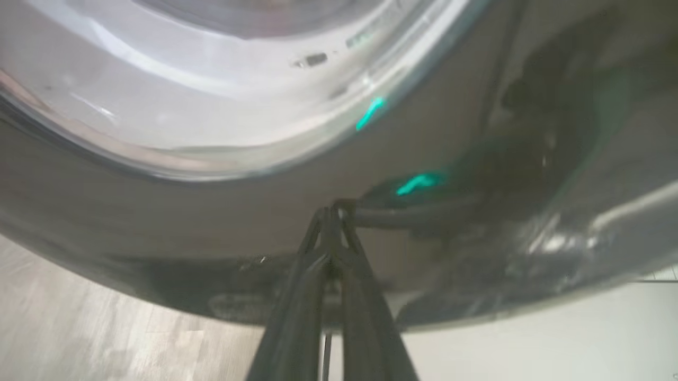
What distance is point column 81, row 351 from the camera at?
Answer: The camera is 0.456 meters from point column 81, row 351.
